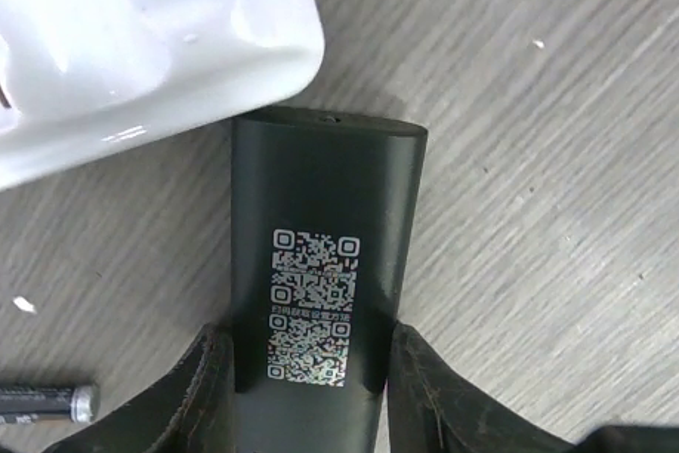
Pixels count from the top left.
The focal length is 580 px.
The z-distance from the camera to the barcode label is 123 mm.
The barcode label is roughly 18 mm across.
